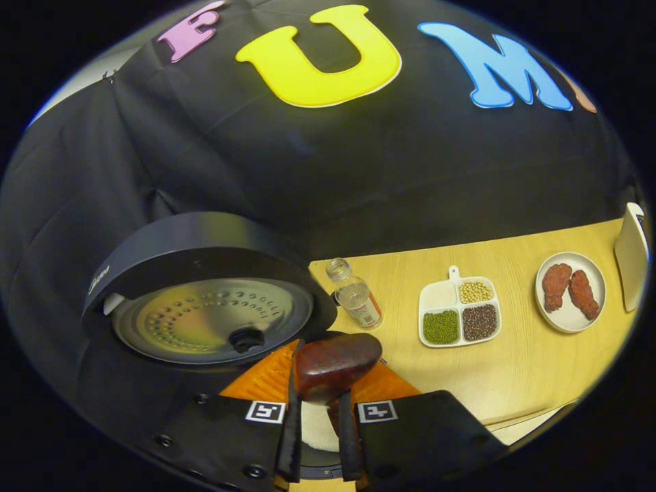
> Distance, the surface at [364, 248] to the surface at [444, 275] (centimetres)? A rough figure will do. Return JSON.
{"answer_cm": 26}
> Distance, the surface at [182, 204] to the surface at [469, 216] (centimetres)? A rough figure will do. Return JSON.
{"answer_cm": 87}
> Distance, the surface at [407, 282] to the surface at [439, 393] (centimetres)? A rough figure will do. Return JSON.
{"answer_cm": 44}
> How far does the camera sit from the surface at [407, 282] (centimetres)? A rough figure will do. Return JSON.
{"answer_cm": 48}
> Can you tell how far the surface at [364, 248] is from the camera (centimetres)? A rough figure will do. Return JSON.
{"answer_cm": 64}
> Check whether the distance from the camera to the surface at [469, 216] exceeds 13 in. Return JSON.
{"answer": true}
